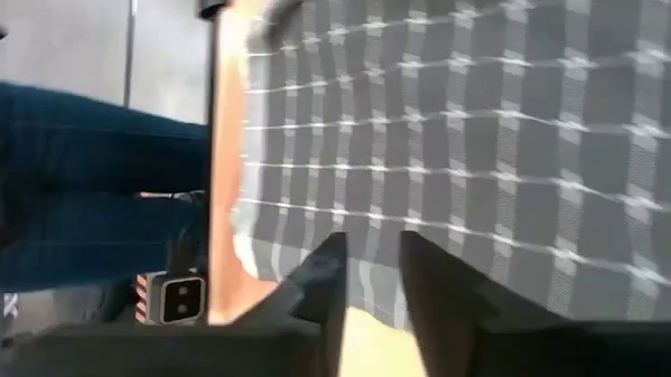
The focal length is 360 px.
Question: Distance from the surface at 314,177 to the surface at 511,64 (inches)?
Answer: Roughly 6.6 in.

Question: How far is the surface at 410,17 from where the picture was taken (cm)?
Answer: Estimated at 26.1 cm.

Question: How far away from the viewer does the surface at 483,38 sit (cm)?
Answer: Close to 23.0 cm.

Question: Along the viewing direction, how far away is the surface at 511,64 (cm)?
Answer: The surface at 511,64 sits about 21.9 cm away.

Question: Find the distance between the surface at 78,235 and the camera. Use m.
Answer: Depth: 0.588 m.

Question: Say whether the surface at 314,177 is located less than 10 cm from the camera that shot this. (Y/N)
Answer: N

